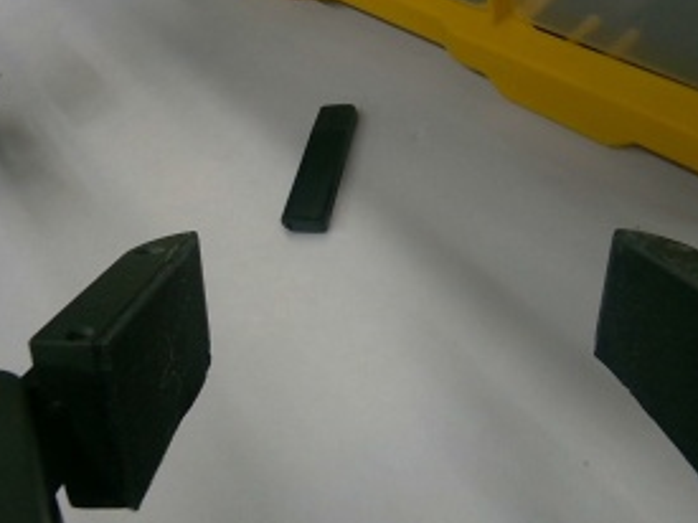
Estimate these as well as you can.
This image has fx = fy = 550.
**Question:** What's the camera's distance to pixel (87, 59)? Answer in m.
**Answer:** 0.331 meters.

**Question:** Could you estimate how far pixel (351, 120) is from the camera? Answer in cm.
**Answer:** Roughly 23.1 centimeters.

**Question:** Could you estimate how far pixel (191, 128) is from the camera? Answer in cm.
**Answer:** Roughly 26.9 centimeters from the viewpoint.

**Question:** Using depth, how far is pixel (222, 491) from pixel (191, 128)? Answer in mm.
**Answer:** roughly 172 millimeters

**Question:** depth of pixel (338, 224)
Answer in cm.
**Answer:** Maybe 21.2 centimeters.

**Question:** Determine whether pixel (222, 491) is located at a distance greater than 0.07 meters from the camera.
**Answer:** yes

